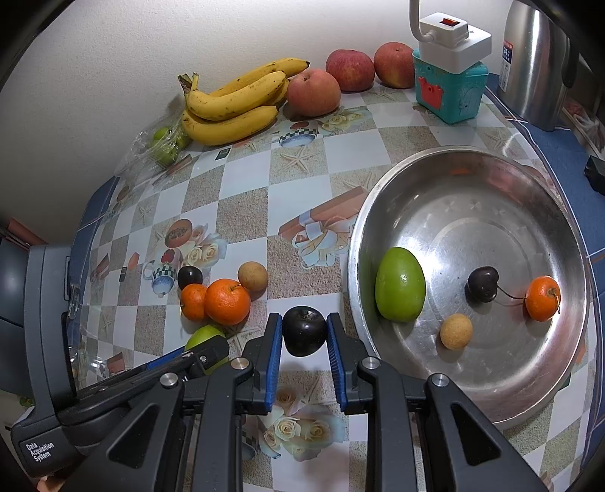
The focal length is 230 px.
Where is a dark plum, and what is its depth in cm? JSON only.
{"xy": [304, 330], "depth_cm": 11.2}
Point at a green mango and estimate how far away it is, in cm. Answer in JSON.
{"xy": [400, 290], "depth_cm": 13.9}
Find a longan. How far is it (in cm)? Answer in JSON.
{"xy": [456, 330], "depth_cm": 12.6}
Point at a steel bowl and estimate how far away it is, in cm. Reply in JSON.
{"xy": [473, 182], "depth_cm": 16.8}
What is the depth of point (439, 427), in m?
0.05
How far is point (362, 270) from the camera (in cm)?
15.6
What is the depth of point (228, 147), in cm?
30.4
